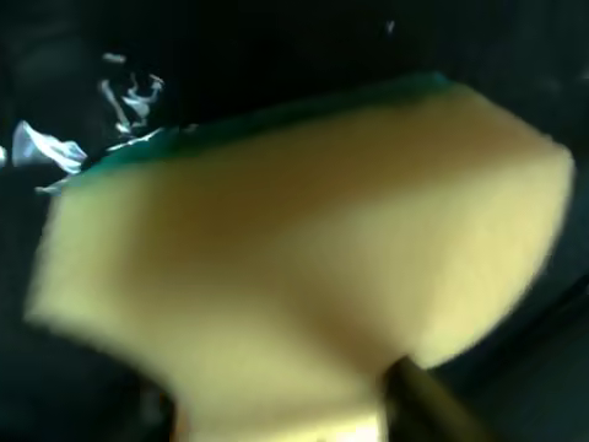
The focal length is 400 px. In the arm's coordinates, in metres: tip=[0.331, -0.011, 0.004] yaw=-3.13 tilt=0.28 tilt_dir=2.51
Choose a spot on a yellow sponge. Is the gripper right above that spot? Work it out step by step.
Yellow sponge: pixel (290, 247)
Where the gripper would land: (274, 363)
Error right in the image ≈ 0.000 m
Error up in the image ≈ 0.042 m
Image right, in the arm's axes = (cos(yaw), sin(yaw)) = (cos(-3.13), sin(-3.13)) = (-1.000, -0.012)
Image up, in the arm's axes = (-sin(yaw), cos(yaw)) = (0.012, -1.000)
Move = error right · image right + error up · image up = 0.000 · (-1.000, -0.012) + 0.042 · (0.012, -1.000) = (0.001, -0.042) m
New position = tip + move = (0.331, -0.011) + (0.001, -0.042) = (0.332, -0.053) m
Distance to move = √(0.001² + (-0.042)²) = 0.042 m
Lined up (within 0.02 m)? 0.042 ≥ 0.02, so no
